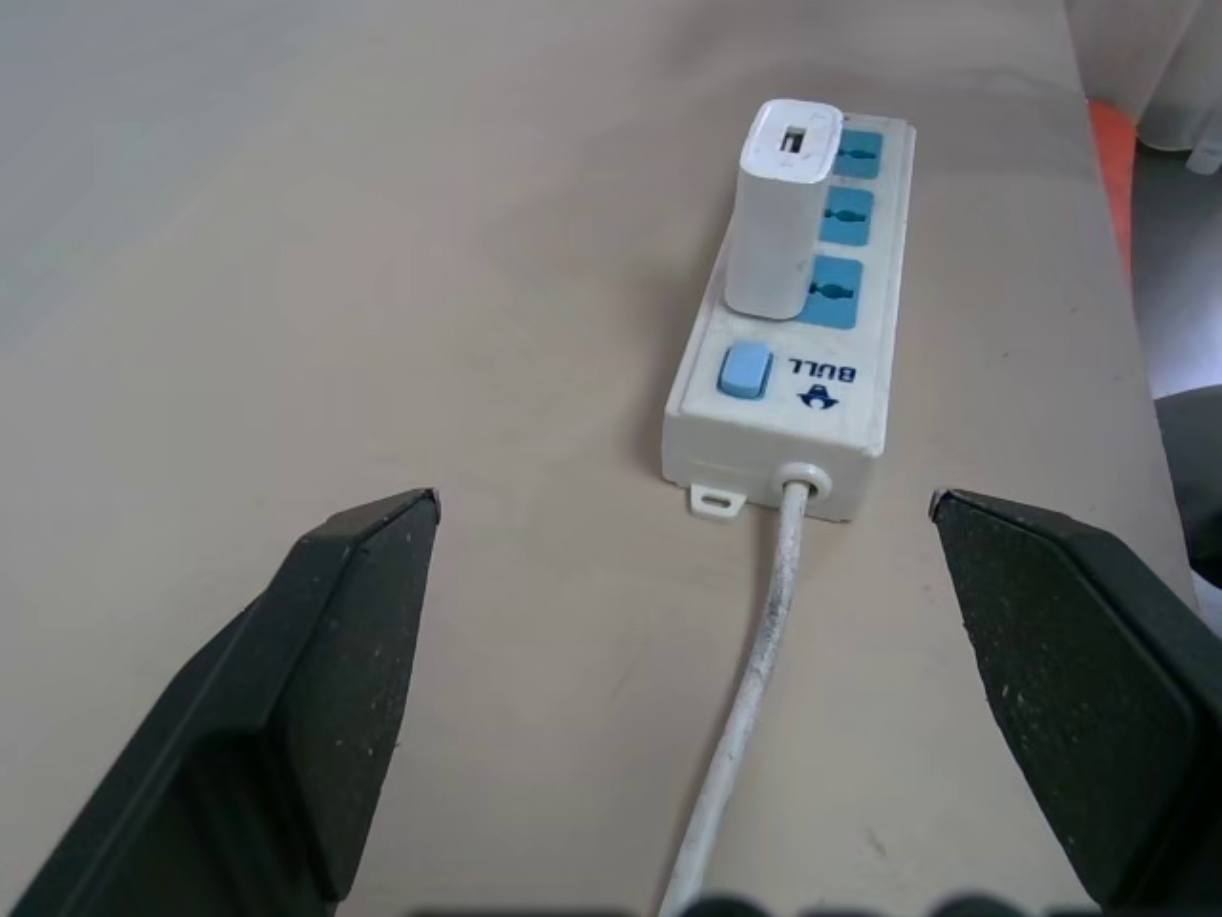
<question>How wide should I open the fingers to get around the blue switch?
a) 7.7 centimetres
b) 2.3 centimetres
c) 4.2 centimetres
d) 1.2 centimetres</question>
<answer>d) 1.2 centimetres</answer>
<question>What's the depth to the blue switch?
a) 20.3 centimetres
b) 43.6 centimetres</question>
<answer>a) 20.3 centimetres</answer>
